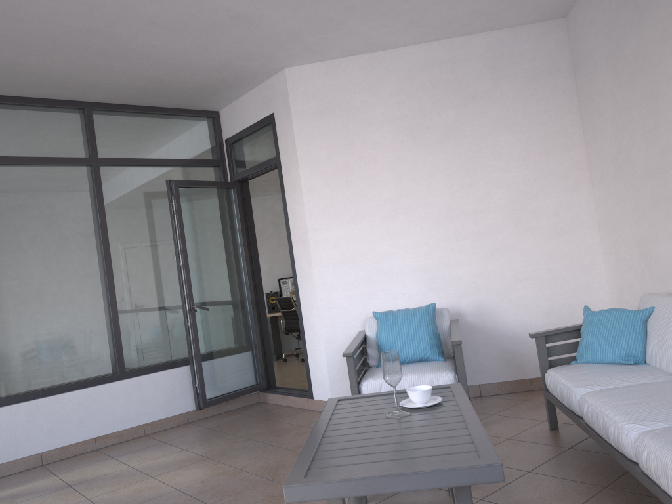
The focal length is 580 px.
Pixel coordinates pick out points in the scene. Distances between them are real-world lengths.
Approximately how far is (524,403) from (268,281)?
240 inches

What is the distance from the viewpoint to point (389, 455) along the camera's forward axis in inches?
81.7

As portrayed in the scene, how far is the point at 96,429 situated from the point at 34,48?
2.91 m

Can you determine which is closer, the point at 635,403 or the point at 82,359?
the point at 635,403

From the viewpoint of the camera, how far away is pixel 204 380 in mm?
5099

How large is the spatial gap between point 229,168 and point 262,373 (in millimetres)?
2014

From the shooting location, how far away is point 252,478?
3472 millimetres

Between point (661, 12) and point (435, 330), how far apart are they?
2.40 meters

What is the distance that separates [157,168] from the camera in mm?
5353

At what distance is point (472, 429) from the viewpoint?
2.23 metres

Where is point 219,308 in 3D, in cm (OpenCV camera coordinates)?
(-107, 52, 532)

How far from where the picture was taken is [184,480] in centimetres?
360

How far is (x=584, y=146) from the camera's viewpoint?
4.60m

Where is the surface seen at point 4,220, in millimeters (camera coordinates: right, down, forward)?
(-2580, -242, 4526)

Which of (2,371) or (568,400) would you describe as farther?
(2,371)

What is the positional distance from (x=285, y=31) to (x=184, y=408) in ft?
10.8

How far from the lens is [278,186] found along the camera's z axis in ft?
29.8

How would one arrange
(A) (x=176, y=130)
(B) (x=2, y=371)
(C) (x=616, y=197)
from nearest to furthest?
(C) (x=616, y=197) → (B) (x=2, y=371) → (A) (x=176, y=130)

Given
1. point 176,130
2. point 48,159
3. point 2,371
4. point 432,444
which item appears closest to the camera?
point 432,444

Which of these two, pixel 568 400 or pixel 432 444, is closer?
pixel 432 444

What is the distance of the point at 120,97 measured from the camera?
5.02 m

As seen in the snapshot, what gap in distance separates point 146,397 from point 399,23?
12.0 ft

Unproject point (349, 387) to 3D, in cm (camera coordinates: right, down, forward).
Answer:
(11, 111, 477)
